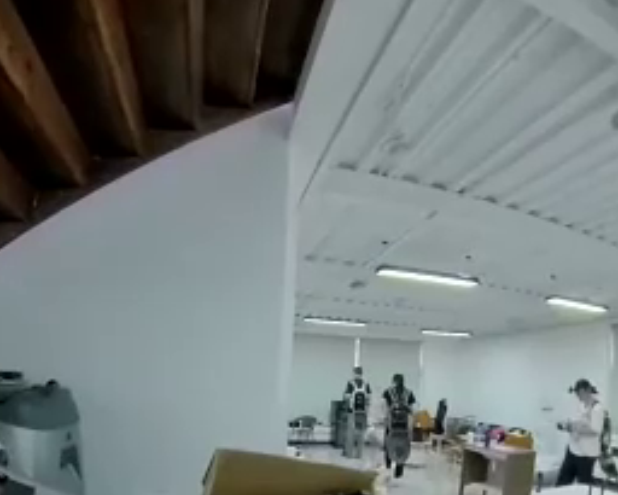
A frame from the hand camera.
How far away does point x=247, y=300 sit from the point where this was shot? Round it. Reply in plain English.
=> Close to 1.6 m.
What's the as-the-crow-flies distance from point x=339, y=155 to point x=563, y=162? Round it. Reply in plain English.
=> 1.5 m
Can you tell how far point x=445, y=481 is from the camera? Round it. Reply in plain English.
=> 4.5 m or so.
in the picture how much farther away point x=339, y=155 is than point x=276, y=25
Round it. Reply in plain English.
=> 1.0 m farther.
